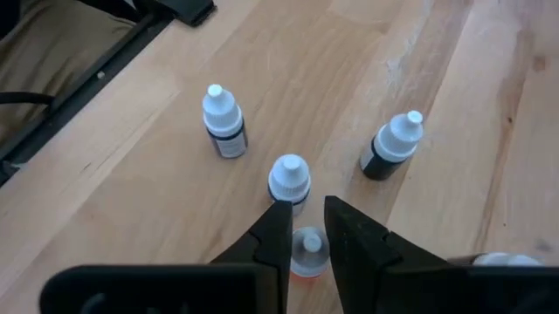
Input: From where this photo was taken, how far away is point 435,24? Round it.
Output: 20 centimetres or so.
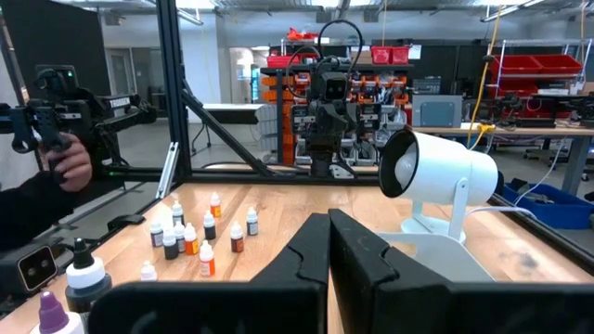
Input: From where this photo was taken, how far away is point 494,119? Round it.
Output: 250 centimetres or so.
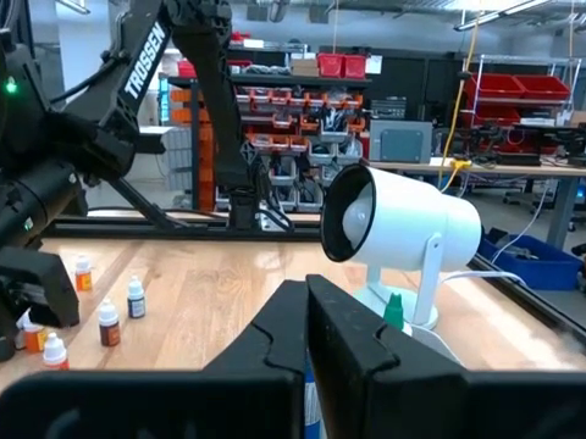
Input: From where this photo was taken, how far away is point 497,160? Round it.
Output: 258 centimetres or so.
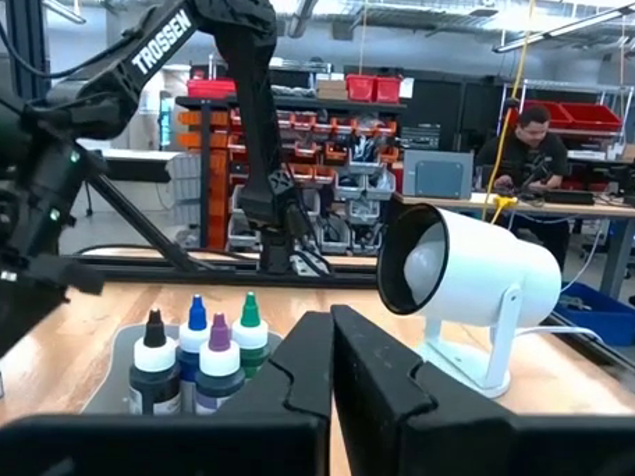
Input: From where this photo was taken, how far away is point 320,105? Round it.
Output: 217 centimetres or so.
